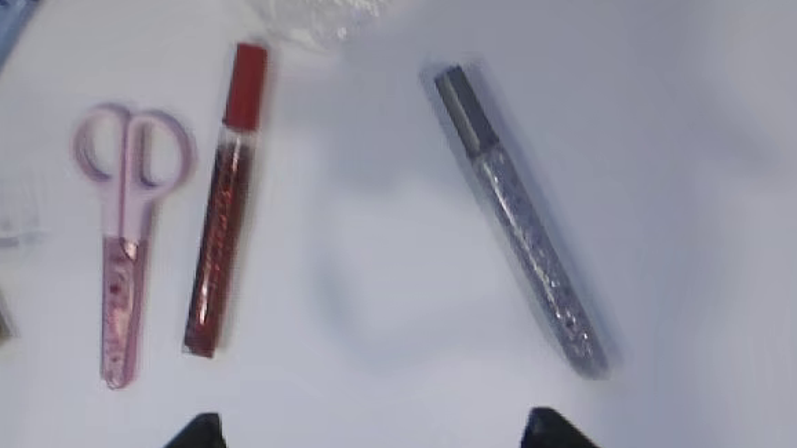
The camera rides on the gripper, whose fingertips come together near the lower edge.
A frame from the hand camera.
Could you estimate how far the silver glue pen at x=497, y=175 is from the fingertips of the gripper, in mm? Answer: 159 millimetres.
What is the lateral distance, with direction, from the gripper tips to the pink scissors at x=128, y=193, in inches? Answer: Roughly 3.9 inches left.
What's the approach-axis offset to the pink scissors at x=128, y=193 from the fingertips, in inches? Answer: 7.4 inches from the fingertips.
